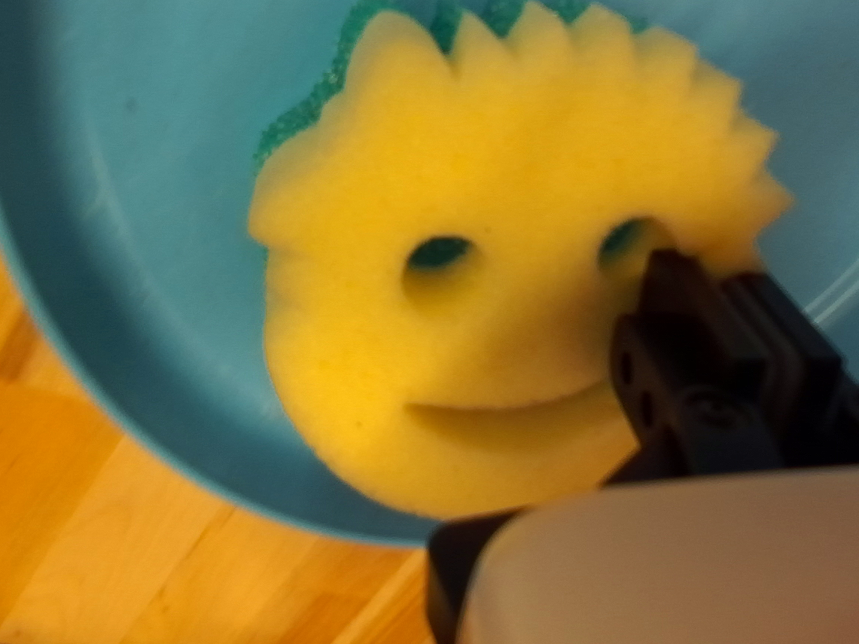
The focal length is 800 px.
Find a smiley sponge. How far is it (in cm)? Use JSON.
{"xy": [510, 169], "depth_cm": 13.2}
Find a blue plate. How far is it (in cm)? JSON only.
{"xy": [127, 147], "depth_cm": 15.3}
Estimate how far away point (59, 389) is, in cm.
18.6
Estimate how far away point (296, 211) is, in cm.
12.9
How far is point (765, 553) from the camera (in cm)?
7.1
